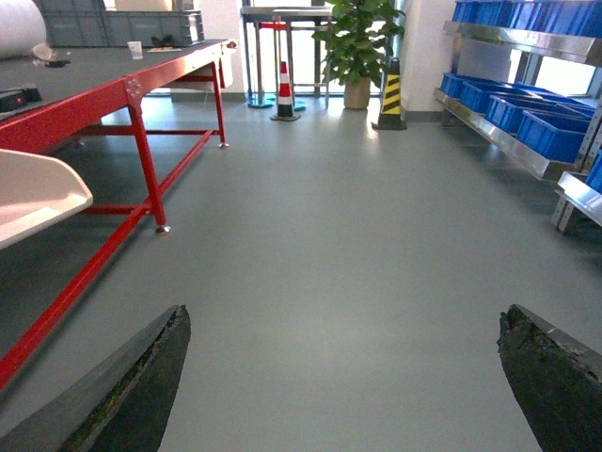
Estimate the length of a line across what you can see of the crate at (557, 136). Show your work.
True size: about 35.7 cm
Edge pixels: (518, 130), (581, 141)
Size in the image = sqrt((581 - 518)^2 + (141 - 130)^2) = 64 px
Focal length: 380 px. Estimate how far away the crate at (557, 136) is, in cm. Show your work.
Distance = focal length * true size / size in the image = 380 * 35.7 / 64 = 212.0 cm
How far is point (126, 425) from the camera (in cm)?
7.1
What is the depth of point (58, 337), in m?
1.395
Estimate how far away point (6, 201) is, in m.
0.267
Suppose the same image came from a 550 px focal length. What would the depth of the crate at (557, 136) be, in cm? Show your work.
Distance = focal length * true size / size in the image = 550 * 35.7 / 64 = 306.8 cm
